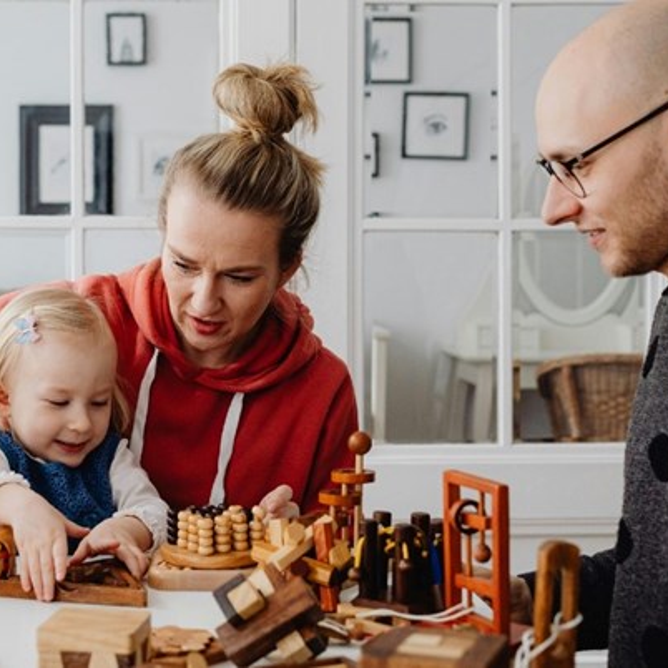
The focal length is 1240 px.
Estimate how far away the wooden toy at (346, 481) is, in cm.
131.4
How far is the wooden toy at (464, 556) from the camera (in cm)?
115.1
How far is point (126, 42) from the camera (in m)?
2.850
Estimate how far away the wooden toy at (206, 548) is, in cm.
138.4
